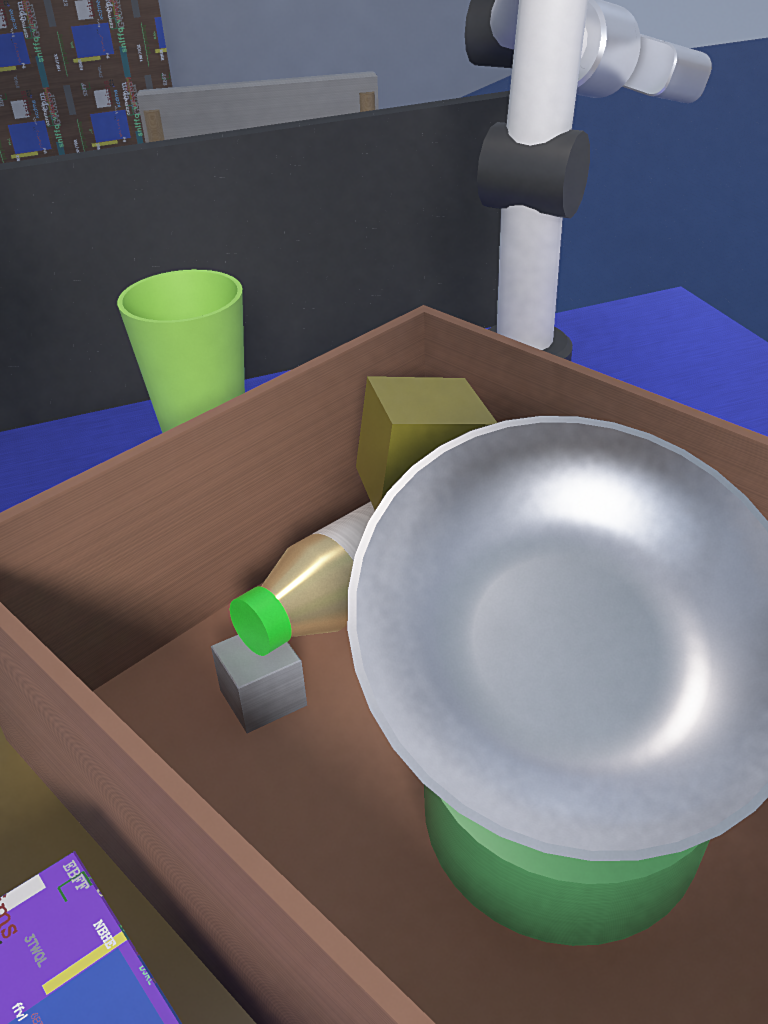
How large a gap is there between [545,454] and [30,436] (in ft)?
1.453

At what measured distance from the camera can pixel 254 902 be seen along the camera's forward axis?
274mm

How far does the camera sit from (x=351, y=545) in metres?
0.457

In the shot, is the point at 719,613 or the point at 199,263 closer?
the point at 719,613

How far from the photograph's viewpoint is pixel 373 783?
0.428m

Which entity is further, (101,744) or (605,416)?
(605,416)

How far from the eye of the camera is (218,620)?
0.517 metres

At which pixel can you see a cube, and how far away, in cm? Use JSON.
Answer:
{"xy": [259, 682], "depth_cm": 43.9}

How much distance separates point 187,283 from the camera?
633 mm

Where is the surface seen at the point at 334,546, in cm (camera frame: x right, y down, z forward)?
(-2.4, 1.7, 45.5)

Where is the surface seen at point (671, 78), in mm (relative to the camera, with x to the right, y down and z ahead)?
(237, -357, 781)

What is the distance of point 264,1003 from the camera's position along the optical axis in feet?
1.065

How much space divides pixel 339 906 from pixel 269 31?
3764 mm

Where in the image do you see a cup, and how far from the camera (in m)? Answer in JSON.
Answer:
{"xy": [190, 348], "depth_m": 0.584}

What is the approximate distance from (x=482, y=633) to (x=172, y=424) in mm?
340

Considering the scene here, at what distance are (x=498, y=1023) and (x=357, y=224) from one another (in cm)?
81.0

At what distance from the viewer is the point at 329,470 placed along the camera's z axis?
54.2 cm

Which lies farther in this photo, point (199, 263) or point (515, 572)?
point (199, 263)

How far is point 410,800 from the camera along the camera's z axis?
1.379ft
